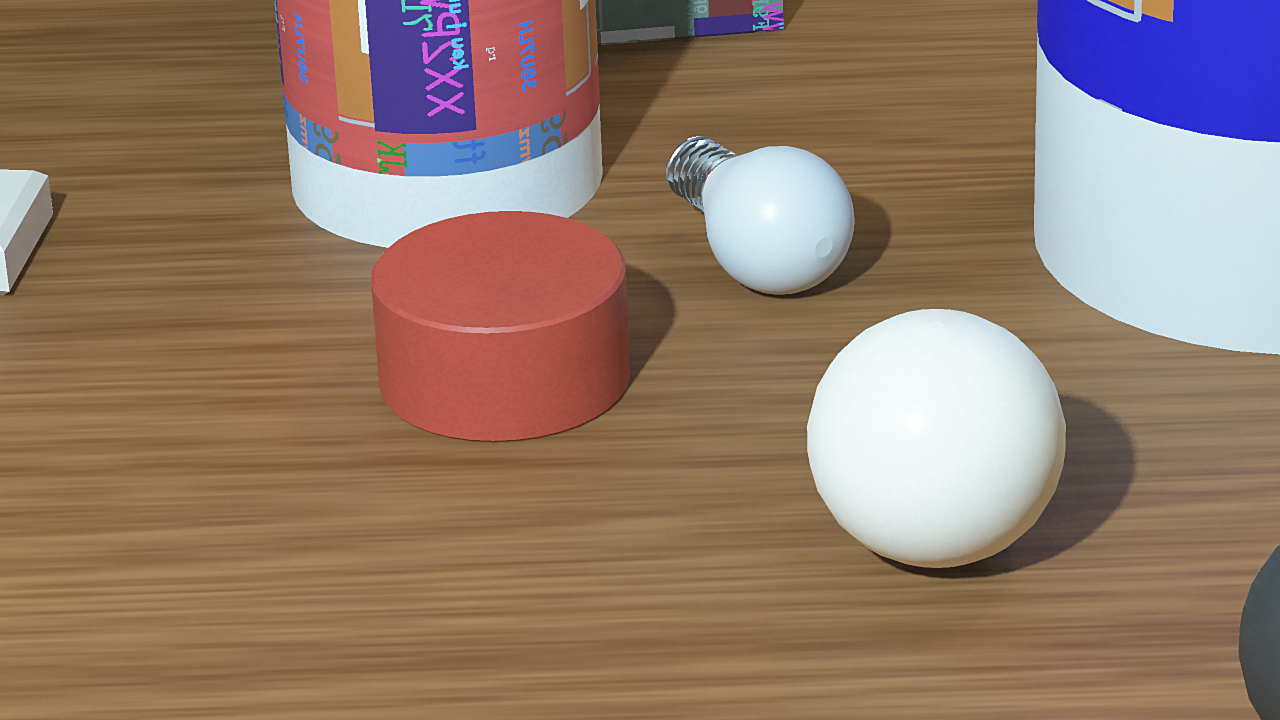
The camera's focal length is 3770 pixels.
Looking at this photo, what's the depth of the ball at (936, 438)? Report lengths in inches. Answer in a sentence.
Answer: In this image, the depth of the ball at (936, 438) is roughly 22.1 inches.
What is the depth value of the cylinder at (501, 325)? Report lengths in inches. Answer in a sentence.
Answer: The camera is separated from the cylinder at (501, 325) by 24.2 inches.
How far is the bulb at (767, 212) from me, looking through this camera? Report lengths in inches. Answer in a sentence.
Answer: Relative to the camera, the bulb at (767, 212) sits at a depth of 25.5 inches.
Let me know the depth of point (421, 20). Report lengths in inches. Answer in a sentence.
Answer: From the viewpoint of this photo, point (421, 20) is 26.0 inches away.
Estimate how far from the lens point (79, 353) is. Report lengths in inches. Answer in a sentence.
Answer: The distance from the camera to point (79, 353) is 25.8 inches.
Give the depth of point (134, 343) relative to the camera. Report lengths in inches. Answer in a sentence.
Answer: Point (134, 343) is at a depth of 25.9 inches.
